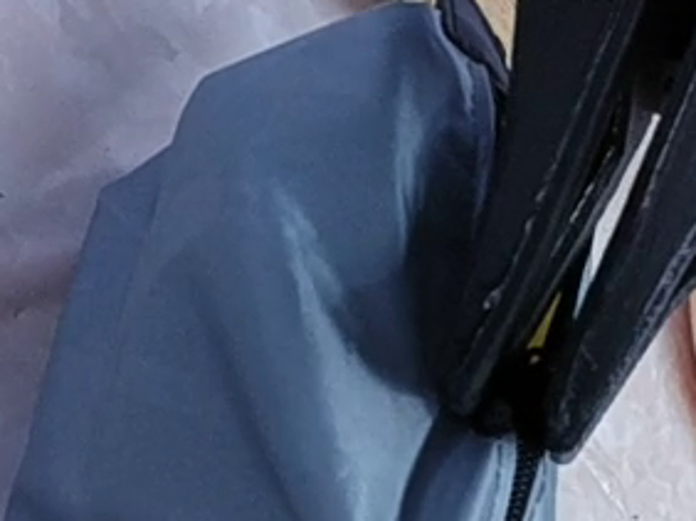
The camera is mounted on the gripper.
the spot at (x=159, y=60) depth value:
25 cm
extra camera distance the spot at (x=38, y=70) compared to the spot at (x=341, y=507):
12 cm
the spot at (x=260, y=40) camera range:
28 cm
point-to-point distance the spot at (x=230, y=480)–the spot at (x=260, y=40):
20 cm
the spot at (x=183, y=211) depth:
13 cm
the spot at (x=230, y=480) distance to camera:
11 cm
